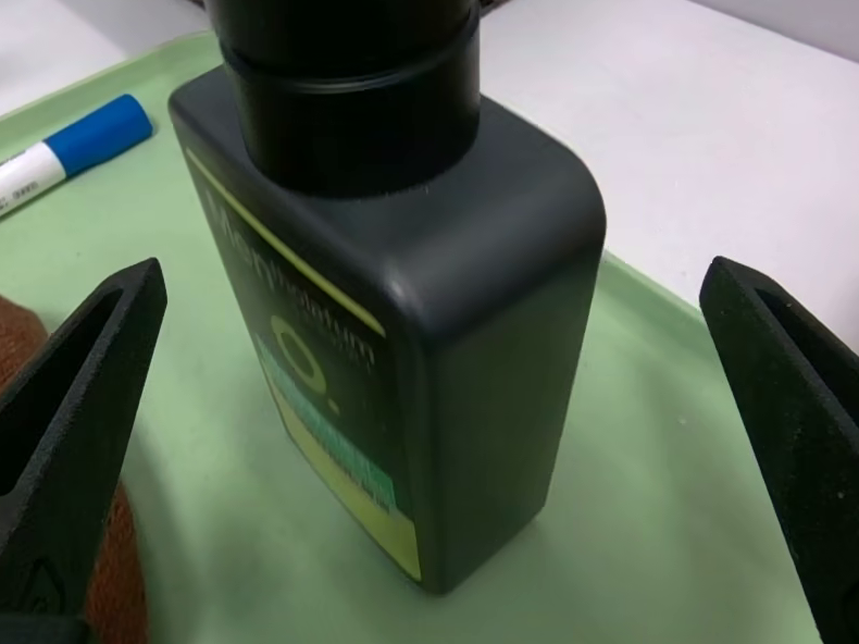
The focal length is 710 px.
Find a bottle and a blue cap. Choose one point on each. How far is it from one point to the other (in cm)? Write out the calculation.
Bottle: at (405, 212), depth ≈ 8.5 cm
Blue cap: at (110, 131), depth ≈ 26.6 cm
Gap across the image ≈ 11.7 cm
Depth gap = 26.6 - 8.5 = 18.1 cm
Straight-line distance = √(gap across the image² + depth gap²) = √(11.7² + 18.1²) = 21.6 cm
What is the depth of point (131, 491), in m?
0.180
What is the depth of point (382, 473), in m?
0.121
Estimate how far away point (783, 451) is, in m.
0.093
